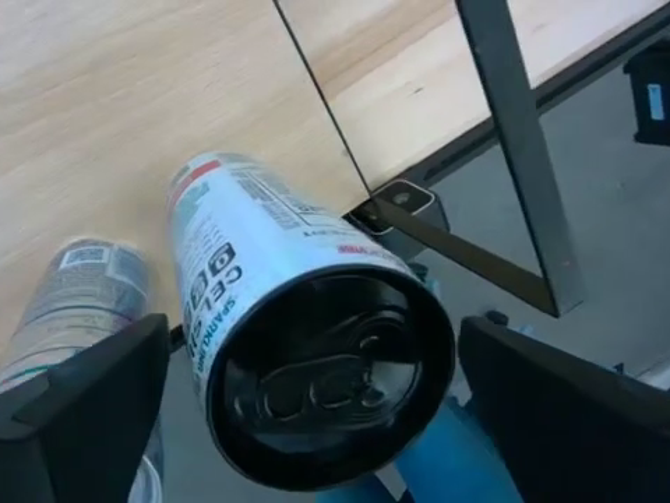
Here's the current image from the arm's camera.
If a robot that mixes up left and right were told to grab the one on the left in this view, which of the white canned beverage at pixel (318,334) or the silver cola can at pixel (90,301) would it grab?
the white canned beverage

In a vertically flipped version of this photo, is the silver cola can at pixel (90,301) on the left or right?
left

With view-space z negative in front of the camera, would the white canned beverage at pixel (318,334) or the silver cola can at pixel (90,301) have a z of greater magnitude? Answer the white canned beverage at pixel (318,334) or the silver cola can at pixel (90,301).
the silver cola can

